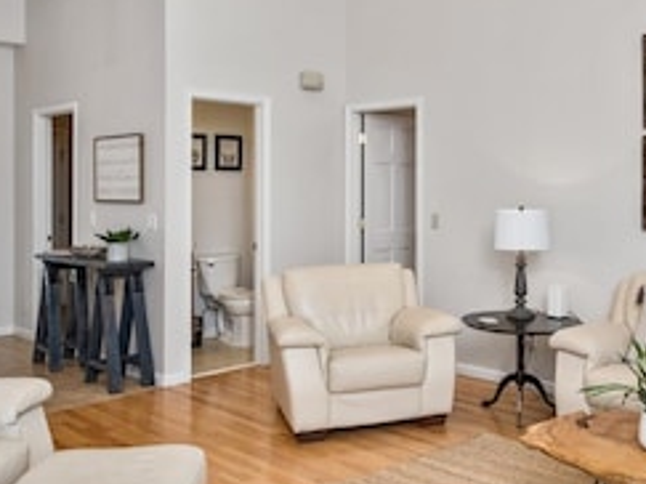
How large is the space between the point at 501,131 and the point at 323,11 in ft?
6.26

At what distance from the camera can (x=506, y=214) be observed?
14.7ft

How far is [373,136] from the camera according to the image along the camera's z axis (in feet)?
20.7

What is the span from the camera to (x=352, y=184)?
247 inches

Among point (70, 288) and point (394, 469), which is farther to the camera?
point (70, 288)

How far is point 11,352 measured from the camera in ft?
22.1

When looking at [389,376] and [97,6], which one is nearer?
[389,376]

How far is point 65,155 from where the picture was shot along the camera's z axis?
23.6 feet

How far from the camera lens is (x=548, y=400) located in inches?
184

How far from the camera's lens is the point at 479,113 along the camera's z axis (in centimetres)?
521

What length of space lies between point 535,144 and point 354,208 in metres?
1.82

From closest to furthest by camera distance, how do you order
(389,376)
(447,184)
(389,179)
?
1. (389,376)
2. (447,184)
3. (389,179)

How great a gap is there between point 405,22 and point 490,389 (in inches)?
108

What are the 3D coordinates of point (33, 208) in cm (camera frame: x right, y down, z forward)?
(-244, -31, 711)

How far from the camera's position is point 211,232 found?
7.05m

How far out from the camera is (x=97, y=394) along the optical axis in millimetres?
5349

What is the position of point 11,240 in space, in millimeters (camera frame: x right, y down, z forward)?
(-2717, -38, 7420)

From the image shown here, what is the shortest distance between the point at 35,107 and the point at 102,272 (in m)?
2.24

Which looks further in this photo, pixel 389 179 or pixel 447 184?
pixel 389 179

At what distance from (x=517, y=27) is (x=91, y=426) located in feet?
11.6

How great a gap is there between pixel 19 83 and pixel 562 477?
19.2 feet

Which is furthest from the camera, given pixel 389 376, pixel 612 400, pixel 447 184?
pixel 447 184

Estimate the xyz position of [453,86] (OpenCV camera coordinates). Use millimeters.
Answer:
(941, -1110, 5384)
